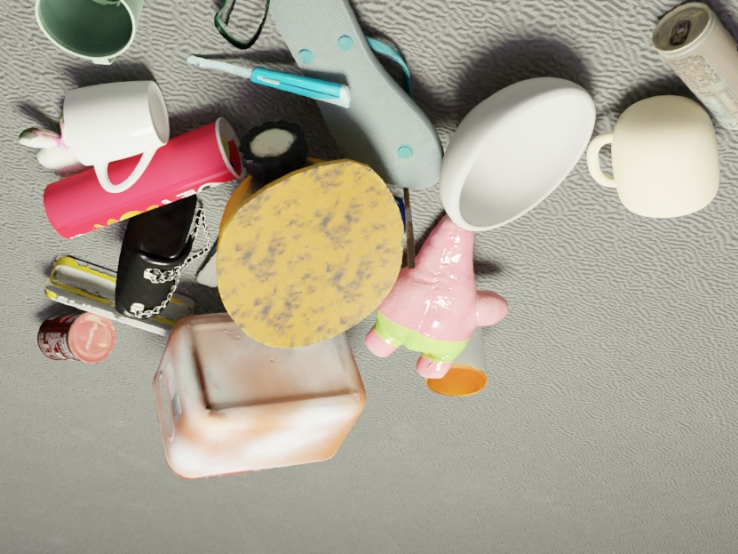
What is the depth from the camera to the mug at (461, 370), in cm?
111.7
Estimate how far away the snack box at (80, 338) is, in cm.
118.0
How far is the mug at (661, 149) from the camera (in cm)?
81.3
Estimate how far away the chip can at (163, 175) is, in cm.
90.6
